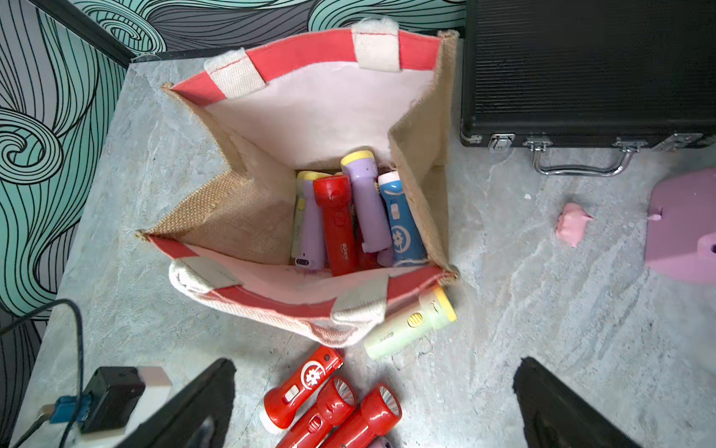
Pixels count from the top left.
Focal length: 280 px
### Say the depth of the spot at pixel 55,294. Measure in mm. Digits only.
573

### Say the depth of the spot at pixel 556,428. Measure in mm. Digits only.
76

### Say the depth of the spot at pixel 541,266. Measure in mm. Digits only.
362

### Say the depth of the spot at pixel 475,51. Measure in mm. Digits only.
376

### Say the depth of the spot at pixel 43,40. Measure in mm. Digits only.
525

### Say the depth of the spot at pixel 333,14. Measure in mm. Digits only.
495

